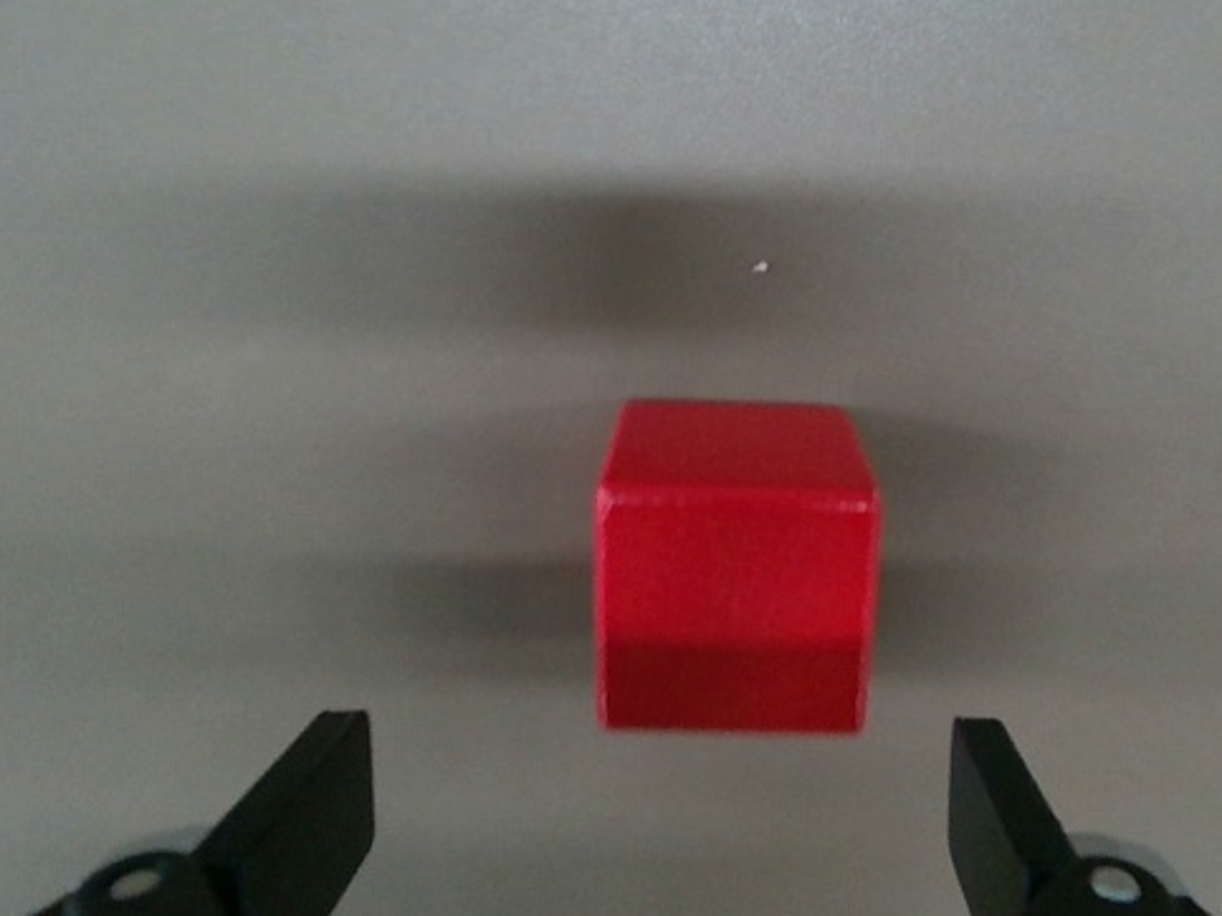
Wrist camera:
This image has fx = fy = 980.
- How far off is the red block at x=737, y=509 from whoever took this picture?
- About 6.6 in
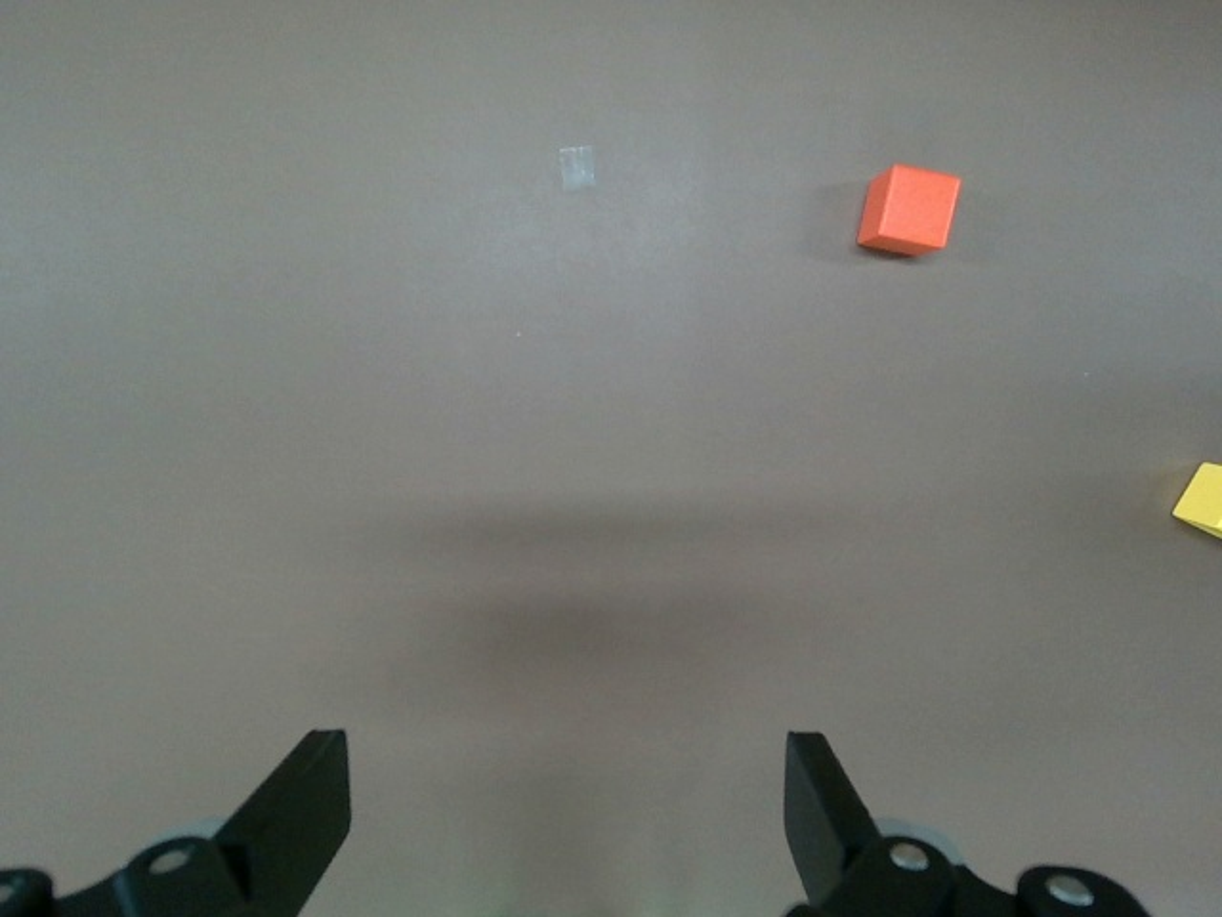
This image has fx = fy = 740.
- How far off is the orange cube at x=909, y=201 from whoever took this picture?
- About 20.4 in
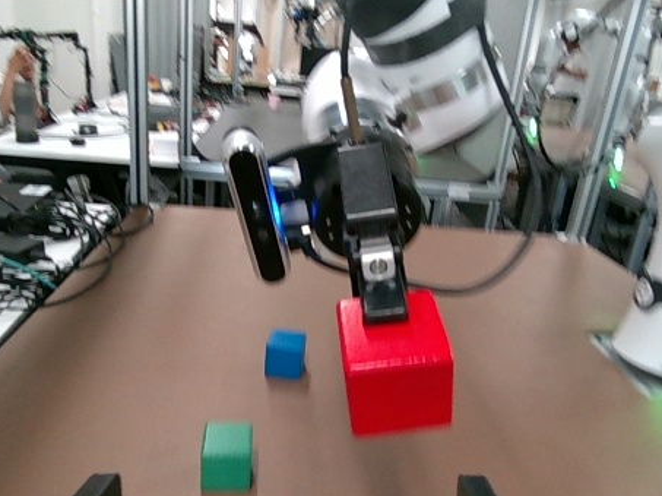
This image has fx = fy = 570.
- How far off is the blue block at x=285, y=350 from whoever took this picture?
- About 30.9 in
